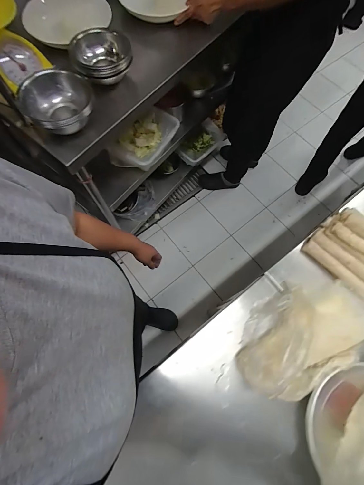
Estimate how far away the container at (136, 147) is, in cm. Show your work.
Edge pixels: (118, 167), (173, 116)
True size ~ 30.8 cm
Apparent size = sqrt((173 - 118)**2 + (167 - 116)**2) = 75 px
Focal length ~ 240 px
Depth = focal length * true size / apparent size = 240 * 30.8 / 75 = 98.6 cm
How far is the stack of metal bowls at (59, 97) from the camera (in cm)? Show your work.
Edge pixels: (16, 99), (93, 99)
True size ~ 19.6 cm
Apparent size = 93 - 16 = 77 px
Depth = focal length * true size / apparent size = 240 * 19.6 / 77 = 61.1 cm
